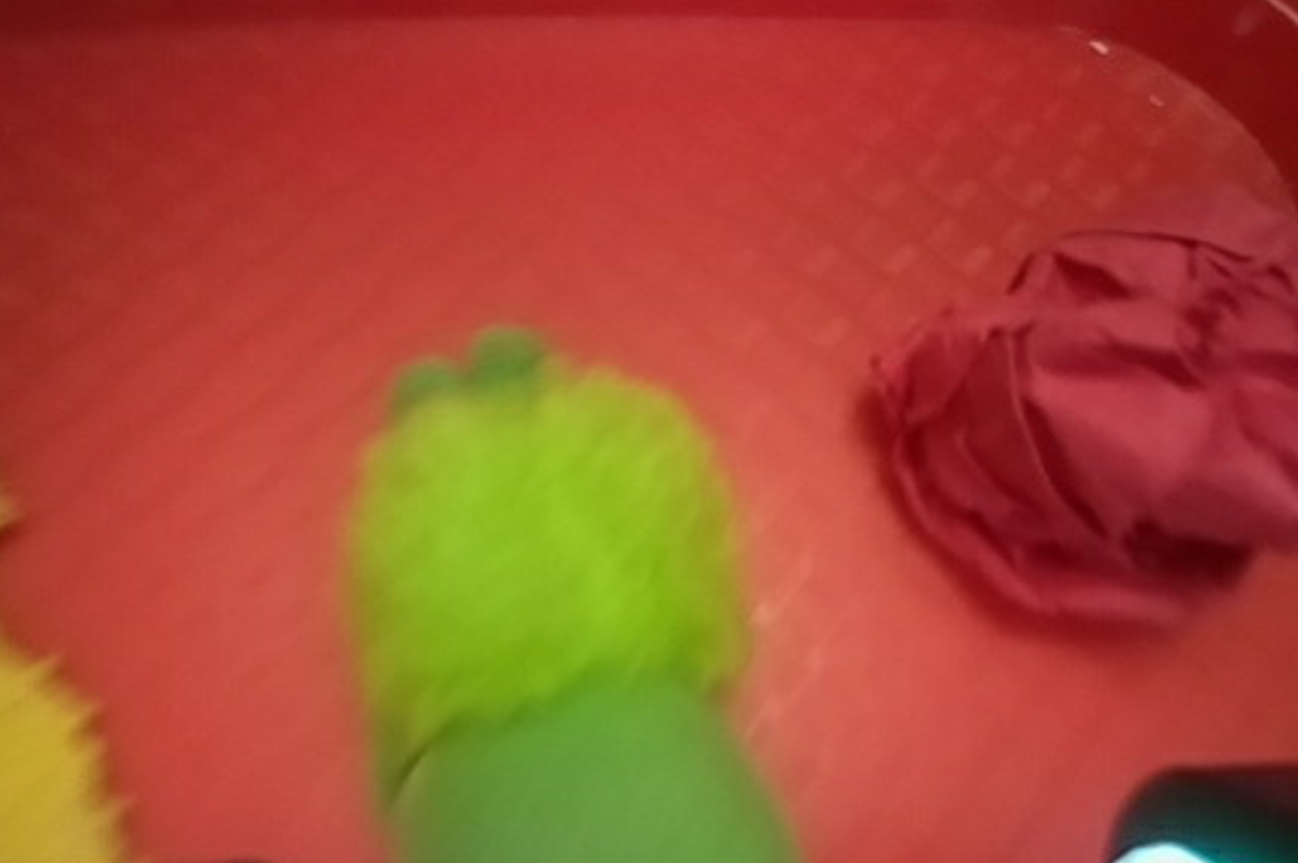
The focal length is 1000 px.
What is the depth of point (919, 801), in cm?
12.1
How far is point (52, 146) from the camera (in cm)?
12.9
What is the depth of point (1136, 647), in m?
0.131
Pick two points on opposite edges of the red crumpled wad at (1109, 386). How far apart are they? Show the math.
Physical size ≈ 4.5 cm
Edge pixels: (1036, 255), (1222, 590)
Size in pixels = √((1222 - 1036)² + (590 - 255)²) = 383 px
